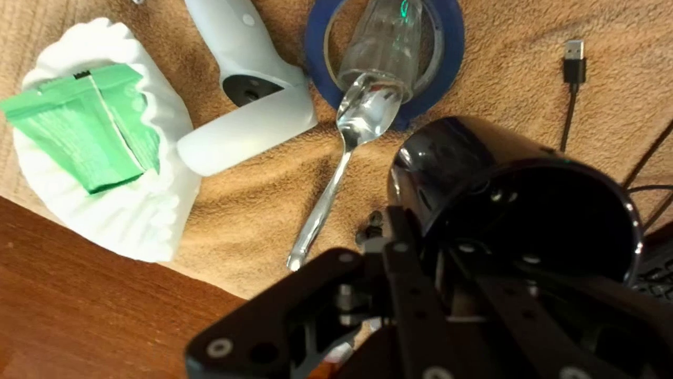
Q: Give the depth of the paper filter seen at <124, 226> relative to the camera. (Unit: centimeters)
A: Roughly 31.7 centimeters.
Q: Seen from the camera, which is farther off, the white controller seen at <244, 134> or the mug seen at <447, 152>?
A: The white controller.
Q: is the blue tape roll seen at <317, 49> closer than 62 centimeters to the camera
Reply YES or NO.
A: YES.
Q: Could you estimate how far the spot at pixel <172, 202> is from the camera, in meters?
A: Roughly 0.250 meters.
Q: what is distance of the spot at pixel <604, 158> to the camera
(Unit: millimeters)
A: Roughly 318 millimeters.
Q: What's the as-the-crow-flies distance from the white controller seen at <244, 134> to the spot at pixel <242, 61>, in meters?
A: Roughly 0.053 meters.
